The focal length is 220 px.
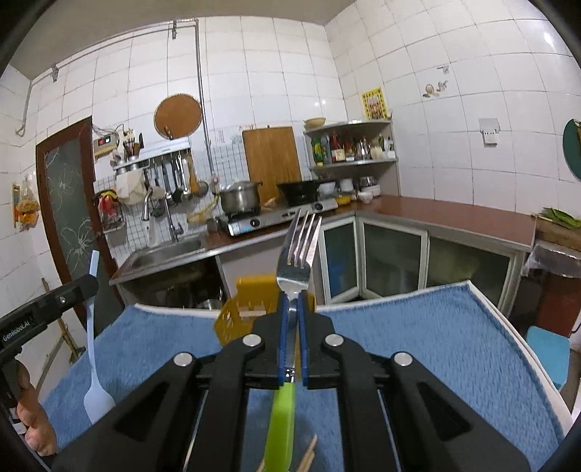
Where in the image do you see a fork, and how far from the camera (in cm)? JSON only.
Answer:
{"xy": [299, 251], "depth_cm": 14.6}

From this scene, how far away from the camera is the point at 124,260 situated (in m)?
1.333

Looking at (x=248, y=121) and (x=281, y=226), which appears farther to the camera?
(x=248, y=121)

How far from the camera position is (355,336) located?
399 millimetres

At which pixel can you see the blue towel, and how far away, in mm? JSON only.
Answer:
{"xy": [418, 344], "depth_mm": 334}

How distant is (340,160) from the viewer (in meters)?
1.672

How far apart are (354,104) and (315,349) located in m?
2.217

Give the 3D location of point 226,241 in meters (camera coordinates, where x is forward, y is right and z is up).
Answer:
(1.180, -0.350, -0.013)

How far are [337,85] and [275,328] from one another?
2.378 metres

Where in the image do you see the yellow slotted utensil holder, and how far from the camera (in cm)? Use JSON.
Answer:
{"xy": [238, 309], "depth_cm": 37.5}

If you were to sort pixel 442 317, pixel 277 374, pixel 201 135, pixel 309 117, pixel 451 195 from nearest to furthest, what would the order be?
pixel 277 374 → pixel 442 317 → pixel 451 195 → pixel 201 135 → pixel 309 117

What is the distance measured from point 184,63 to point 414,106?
1789 mm

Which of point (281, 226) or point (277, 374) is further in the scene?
point (281, 226)

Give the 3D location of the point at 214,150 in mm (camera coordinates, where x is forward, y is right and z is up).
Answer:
(1487, -560, 649)

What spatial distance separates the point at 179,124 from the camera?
1.310 metres

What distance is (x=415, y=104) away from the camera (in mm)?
1235

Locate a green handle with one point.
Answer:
(280,421)

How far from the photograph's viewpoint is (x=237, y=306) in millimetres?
372

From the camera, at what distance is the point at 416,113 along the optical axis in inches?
49.78

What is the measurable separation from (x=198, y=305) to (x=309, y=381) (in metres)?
1.436

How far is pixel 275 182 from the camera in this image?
67.54 inches

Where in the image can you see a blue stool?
(548,354)
